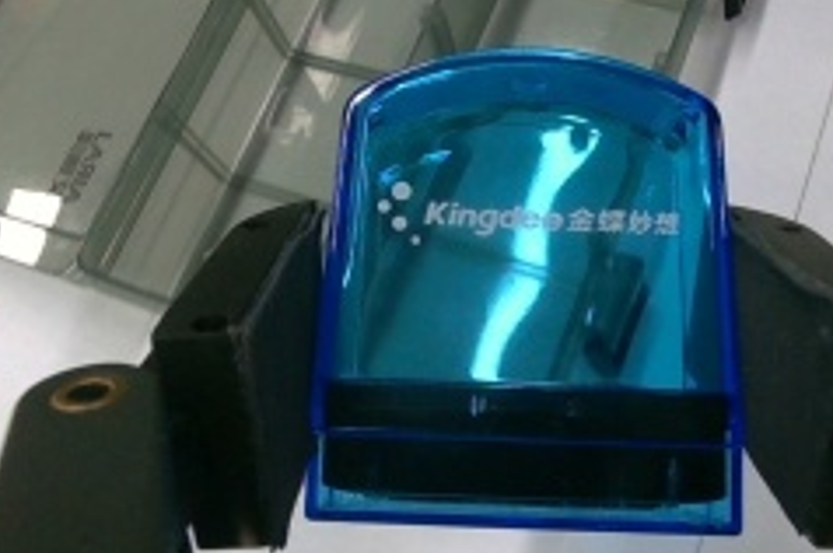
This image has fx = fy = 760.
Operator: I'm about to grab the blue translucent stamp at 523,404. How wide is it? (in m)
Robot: I'd say 0.051 metres.
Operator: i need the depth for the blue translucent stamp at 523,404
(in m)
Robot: It's roughly 0.092 metres from the lens.
